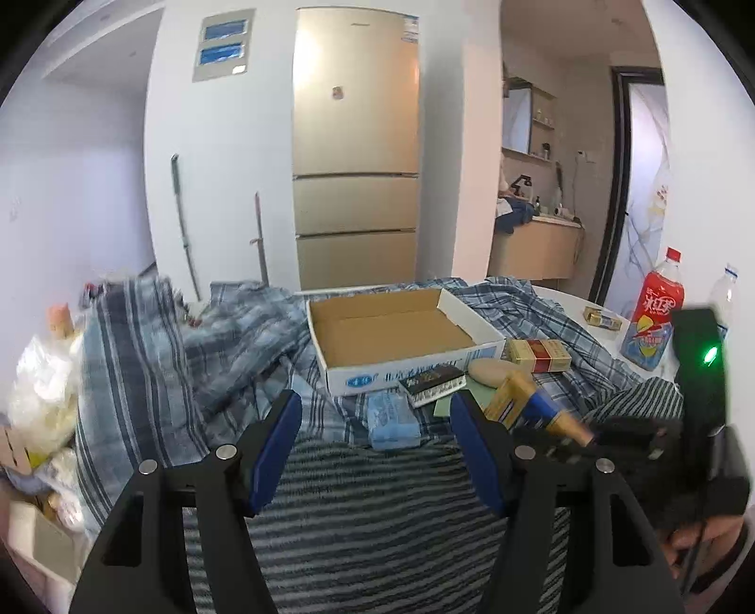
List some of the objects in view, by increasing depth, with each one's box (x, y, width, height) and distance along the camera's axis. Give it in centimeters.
blue plastic packet: [366, 390, 55, 60]; 23.5 cm
green card: [433, 375, 62, 43]; 28.7 cm
beige oval object: [468, 358, 60, 30]; 30.2 cm
small gold box: [505, 339, 66, 34]; 34.9 cm
white cardboard box: [306, 289, 199, 107]; 41.7 cm
small gold box: [583, 306, 38, 25]; 48.4 cm
gold refrigerator: [293, 8, 126, 282]; 84.5 cm

